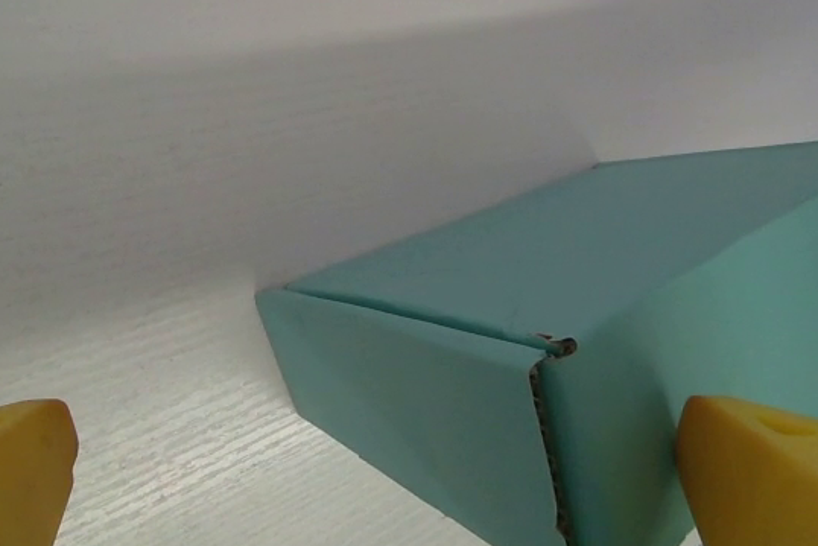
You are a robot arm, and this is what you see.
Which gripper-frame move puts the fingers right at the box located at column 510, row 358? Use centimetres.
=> right by 2.1 centimetres / up by 1.6 centimetres / back by 0.1 centimetres
